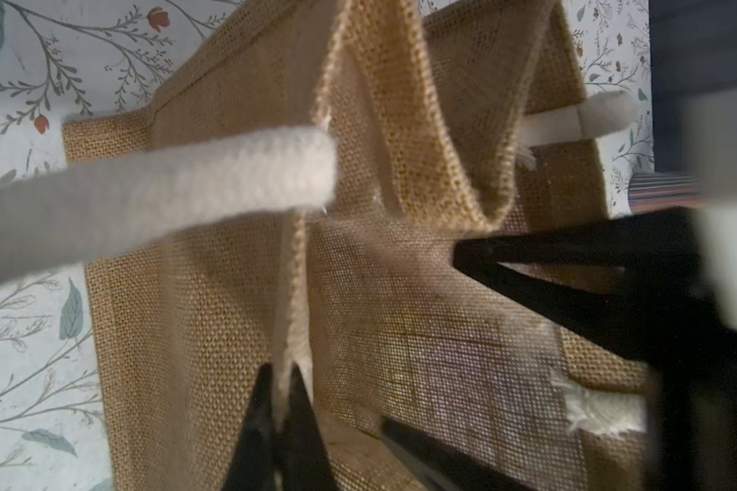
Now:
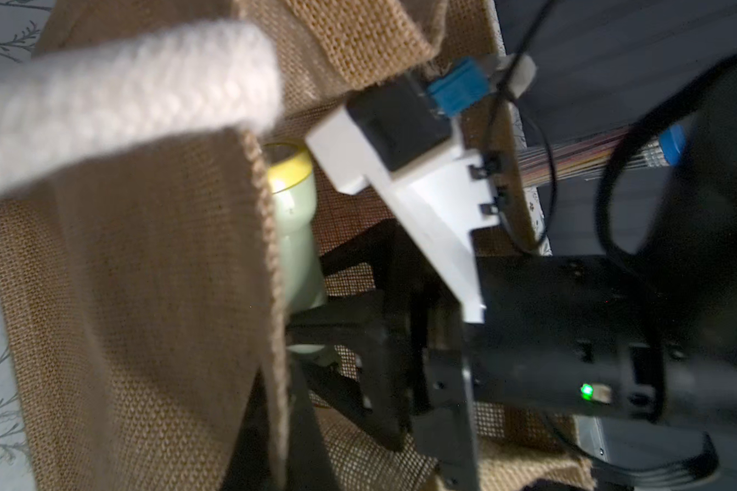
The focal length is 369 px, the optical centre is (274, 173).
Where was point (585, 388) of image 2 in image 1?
moved
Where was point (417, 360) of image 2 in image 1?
moved
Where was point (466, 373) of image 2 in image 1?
moved
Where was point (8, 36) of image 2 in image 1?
[112, 21]
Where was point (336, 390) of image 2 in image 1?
moved
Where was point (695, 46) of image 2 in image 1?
out of view
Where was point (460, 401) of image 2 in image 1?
moved
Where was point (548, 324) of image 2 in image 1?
moved
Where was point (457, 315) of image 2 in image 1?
moved
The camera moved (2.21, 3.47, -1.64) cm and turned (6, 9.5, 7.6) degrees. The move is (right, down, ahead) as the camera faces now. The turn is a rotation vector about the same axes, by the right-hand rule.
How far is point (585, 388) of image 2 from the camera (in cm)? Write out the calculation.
In image 1: it moved, so can't triangulate
Estimated depth ≈ 12.5 cm
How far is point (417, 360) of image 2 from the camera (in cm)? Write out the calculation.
In image 1: it moved, so can't triangulate
Estimated depth ≈ 14.0 cm
